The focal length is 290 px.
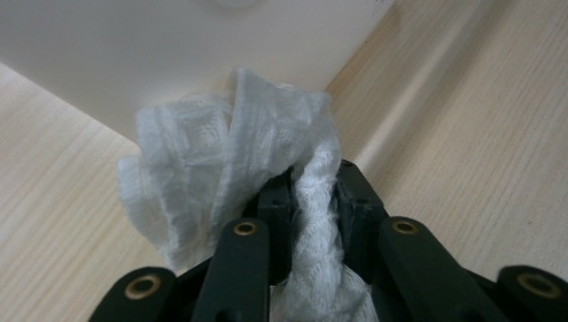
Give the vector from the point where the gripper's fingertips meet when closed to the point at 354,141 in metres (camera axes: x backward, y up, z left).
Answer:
(-0.031, 0.016, -0.025)

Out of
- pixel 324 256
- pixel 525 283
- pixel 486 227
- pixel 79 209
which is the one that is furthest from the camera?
pixel 79 209

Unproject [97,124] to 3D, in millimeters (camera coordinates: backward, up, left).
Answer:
(-197, 25, 127)

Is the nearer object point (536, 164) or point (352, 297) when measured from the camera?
point (352, 297)

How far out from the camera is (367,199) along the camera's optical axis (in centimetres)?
7.8

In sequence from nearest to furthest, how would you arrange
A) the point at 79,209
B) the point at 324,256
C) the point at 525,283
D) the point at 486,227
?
the point at 525,283, the point at 324,256, the point at 486,227, the point at 79,209

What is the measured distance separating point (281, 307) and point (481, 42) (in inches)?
6.28

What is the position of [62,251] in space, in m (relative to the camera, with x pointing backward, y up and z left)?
(-0.163, -0.052, 0.125)

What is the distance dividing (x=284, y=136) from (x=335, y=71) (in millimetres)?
91

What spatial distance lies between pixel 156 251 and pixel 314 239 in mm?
106

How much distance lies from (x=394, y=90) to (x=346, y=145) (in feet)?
0.13

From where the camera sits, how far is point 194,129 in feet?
0.26

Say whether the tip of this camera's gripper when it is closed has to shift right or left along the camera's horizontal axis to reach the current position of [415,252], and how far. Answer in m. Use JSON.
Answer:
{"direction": "right", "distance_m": 0.017}

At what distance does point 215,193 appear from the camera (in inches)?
3.26

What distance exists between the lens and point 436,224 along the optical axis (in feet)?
0.40

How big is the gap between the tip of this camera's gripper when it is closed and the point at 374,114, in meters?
0.06

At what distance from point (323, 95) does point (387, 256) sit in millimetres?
52

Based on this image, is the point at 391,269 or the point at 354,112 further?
the point at 354,112

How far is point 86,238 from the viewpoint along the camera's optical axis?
0.16 metres

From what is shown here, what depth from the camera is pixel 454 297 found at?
0.05 m

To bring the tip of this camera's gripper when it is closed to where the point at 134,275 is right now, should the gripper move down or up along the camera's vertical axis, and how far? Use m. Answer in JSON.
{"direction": "down", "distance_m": 0.017}

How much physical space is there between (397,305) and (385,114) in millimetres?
102

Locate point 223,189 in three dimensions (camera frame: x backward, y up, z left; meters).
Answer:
(-0.082, -0.008, 0.017)

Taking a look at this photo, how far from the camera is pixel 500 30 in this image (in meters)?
0.15

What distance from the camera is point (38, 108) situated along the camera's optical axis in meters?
0.22

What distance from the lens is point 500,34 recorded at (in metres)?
0.15

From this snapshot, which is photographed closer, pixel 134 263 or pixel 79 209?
pixel 134 263
